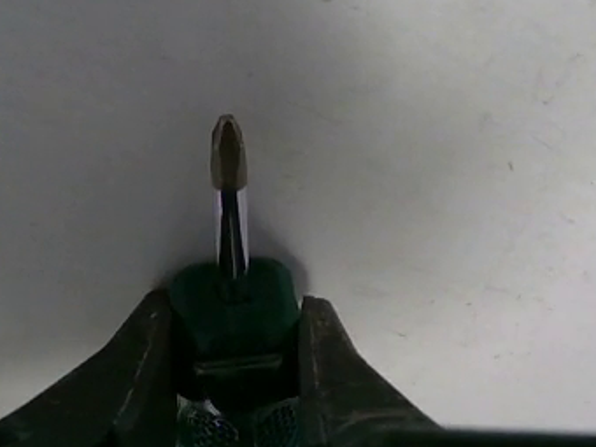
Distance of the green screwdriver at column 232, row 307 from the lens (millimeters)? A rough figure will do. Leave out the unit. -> 133
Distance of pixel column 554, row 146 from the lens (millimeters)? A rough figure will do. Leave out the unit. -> 136
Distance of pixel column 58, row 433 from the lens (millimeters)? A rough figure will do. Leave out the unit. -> 74
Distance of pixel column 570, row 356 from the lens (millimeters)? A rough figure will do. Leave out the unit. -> 210
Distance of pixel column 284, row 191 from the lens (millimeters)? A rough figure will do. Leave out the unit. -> 129
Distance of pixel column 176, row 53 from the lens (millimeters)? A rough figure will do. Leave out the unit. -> 102
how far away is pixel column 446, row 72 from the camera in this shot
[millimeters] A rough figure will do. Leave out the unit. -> 116
